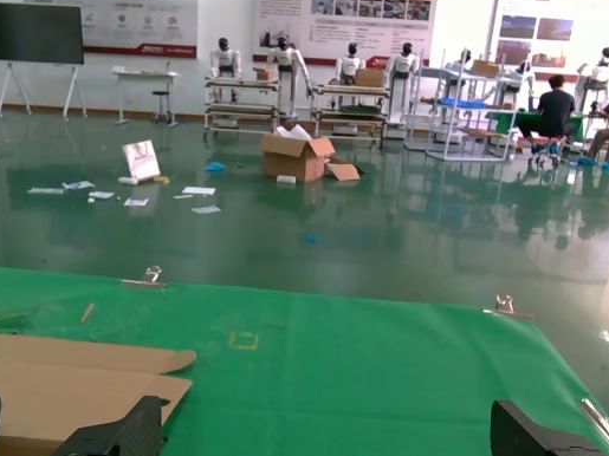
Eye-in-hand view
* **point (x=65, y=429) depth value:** 16.1in
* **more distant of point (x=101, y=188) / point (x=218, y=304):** Point (x=101, y=188)
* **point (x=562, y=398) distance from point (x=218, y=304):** 19.0in
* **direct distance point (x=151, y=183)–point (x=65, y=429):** 158.6in
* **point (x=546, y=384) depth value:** 23.2in
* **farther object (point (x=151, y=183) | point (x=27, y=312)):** Point (x=151, y=183)
